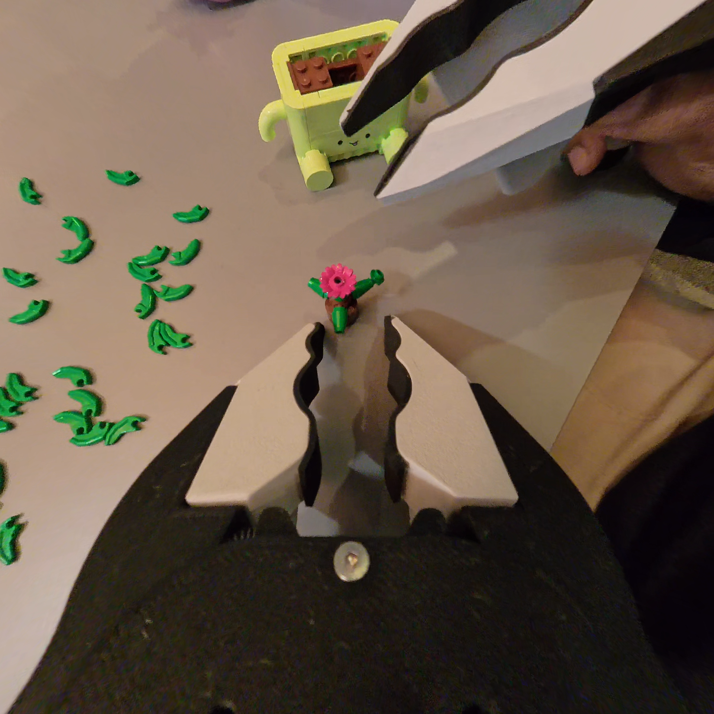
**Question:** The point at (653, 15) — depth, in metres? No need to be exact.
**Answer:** 0.07 m from the camera.

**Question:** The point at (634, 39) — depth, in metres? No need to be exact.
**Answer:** 0.07 m from the camera.

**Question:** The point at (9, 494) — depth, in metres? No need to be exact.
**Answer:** 0.14 m from the camera.

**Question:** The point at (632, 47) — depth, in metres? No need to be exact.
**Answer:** 0.08 m from the camera.

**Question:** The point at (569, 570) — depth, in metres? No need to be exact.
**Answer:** 0.05 m from the camera.

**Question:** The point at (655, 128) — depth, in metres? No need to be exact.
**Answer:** 0.11 m from the camera.

